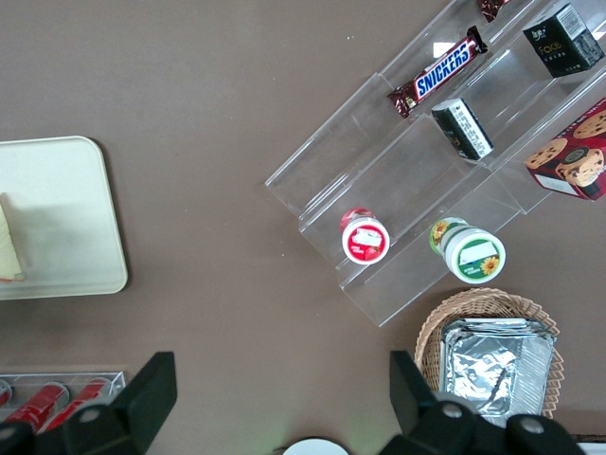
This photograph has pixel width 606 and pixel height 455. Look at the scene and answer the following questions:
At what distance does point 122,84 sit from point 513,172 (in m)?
0.565

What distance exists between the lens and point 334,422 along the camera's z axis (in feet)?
2.267

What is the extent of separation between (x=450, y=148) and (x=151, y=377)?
542mm

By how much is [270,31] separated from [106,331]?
568mm

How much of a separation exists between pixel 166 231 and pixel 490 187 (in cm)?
48.8

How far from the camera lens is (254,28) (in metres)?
0.538

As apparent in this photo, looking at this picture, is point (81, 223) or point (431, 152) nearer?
point (431, 152)

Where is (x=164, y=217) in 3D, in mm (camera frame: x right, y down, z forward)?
(-235, -12, 612)

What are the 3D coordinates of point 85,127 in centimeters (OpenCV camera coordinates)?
(-34.3, -14.9, 58.2)

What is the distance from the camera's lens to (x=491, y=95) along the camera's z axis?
542 millimetres

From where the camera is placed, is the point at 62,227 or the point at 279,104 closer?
the point at 279,104

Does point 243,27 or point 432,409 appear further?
point 243,27

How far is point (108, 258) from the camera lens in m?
0.629

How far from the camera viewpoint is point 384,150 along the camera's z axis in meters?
0.532

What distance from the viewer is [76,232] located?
0.622 metres

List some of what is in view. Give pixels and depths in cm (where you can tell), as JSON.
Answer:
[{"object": "tray", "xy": [66, 218], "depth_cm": 61.9}, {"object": "sandwich", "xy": [5, 254]}]

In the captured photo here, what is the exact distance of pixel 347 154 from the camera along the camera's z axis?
573 mm

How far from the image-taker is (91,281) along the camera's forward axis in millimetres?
640
